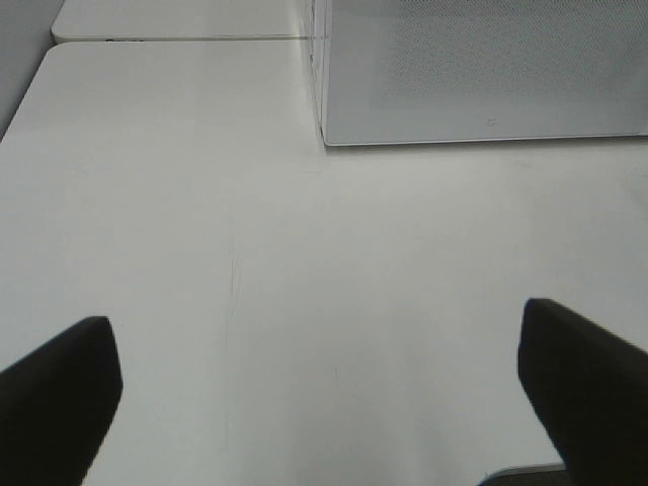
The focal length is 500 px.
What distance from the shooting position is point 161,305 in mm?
415

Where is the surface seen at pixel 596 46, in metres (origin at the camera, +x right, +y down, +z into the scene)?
(0.261, -0.166, 0.479)

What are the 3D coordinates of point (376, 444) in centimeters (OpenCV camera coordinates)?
(3.7, 15.3, 34.4)

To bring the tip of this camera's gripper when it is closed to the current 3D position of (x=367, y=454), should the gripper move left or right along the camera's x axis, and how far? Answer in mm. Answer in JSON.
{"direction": "right", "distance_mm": 30}

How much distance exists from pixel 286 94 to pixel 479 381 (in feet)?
1.330

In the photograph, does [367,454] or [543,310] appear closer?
[543,310]

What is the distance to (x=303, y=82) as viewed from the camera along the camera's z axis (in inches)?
25.32

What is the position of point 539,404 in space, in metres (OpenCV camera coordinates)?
(0.049, 0.042, 0.115)

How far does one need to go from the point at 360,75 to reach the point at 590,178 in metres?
0.266

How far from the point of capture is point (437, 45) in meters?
0.464

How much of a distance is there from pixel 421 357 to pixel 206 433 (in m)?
0.167

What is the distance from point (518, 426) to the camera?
35.5 cm

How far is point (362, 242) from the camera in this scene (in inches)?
18.31

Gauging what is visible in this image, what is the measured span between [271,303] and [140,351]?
10.8cm

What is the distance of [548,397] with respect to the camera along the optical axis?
4.34 inches

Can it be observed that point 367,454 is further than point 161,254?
No

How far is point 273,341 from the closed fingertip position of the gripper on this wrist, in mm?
284

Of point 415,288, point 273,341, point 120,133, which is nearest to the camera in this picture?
point 273,341

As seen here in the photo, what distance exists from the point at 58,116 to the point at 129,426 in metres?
0.392

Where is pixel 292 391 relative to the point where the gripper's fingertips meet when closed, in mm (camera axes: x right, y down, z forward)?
(-22, 93, 248)

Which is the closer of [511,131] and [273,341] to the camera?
[273,341]

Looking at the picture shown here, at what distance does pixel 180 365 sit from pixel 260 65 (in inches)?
16.84

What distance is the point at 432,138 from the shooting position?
543mm

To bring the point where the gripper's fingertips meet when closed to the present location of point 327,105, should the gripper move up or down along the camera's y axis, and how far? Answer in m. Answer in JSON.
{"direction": "up", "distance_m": 0.148}

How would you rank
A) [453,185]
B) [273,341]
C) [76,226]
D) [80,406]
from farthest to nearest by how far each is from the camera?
[453,185] → [76,226] → [273,341] → [80,406]

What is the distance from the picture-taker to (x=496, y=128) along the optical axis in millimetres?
540

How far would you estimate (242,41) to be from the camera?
709mm
